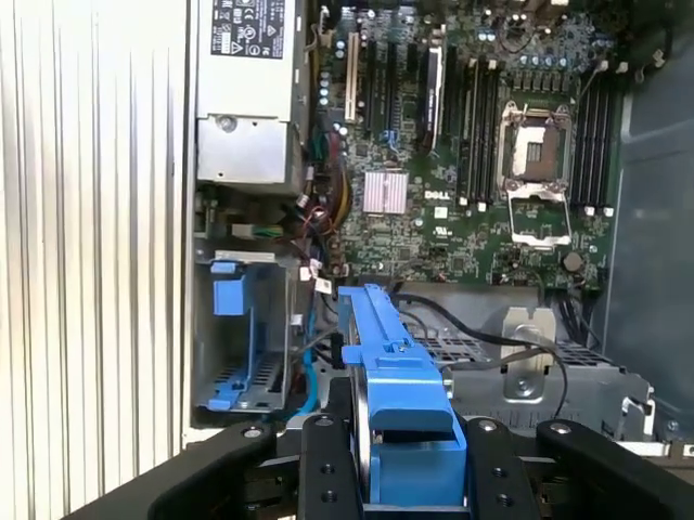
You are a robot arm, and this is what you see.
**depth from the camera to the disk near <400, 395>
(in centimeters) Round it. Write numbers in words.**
ten centimetres

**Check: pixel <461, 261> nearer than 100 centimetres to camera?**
yes

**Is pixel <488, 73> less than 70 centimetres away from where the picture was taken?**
yes

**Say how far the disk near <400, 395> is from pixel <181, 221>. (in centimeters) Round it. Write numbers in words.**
twenty-five centimetres

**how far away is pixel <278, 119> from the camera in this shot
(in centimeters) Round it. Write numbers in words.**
thirty-one centimetres

